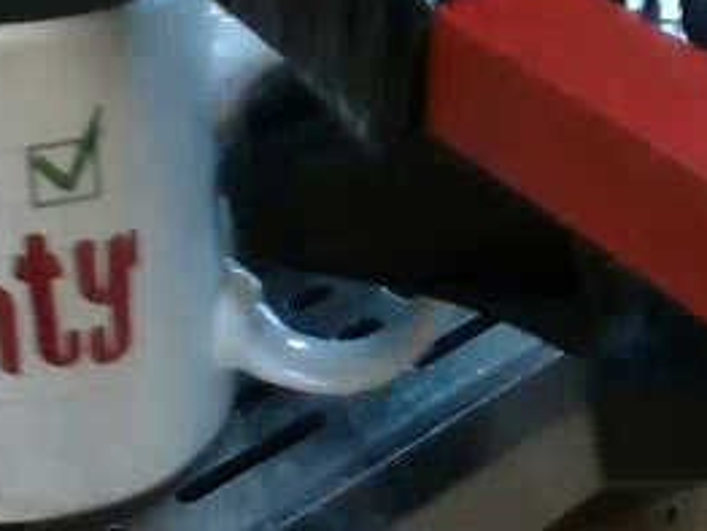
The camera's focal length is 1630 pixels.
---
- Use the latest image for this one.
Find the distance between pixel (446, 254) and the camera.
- Roughly 27.3 centimetres
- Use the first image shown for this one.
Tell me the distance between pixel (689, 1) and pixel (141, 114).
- Roughly 8.9 centimetres
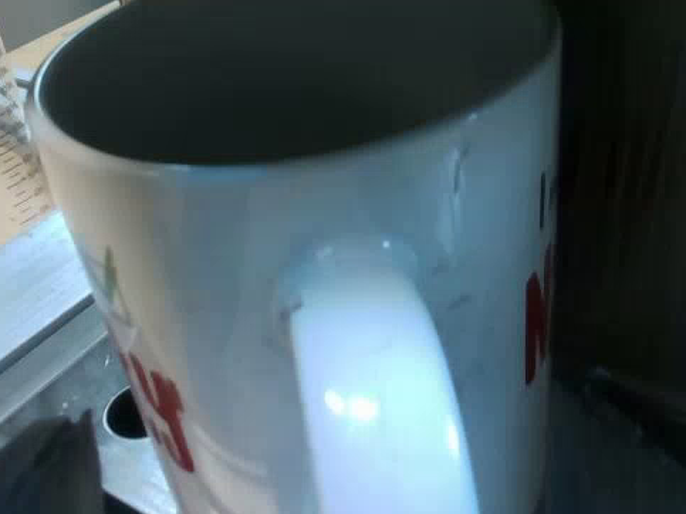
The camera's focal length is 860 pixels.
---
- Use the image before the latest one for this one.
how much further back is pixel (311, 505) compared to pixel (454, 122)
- Roughly 13.2 centimetres
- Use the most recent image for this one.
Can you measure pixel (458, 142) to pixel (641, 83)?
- Roughly 6.8 centimetres
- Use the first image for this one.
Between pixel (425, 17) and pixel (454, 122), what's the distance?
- Roughly 1.2 centimetres
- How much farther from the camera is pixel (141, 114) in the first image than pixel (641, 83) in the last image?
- 11.1 centimetres
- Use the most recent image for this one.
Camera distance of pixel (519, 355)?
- Roughly 13.4 centimetres
